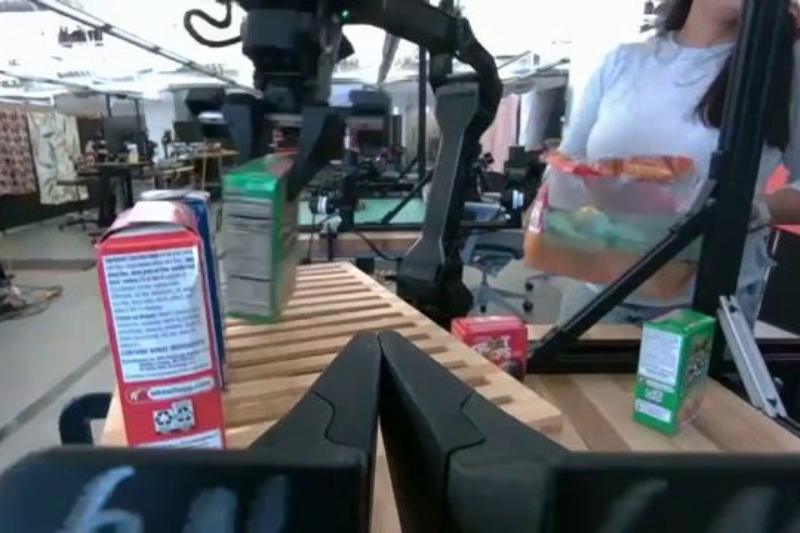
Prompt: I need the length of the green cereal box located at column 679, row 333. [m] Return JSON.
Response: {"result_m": 0.135}

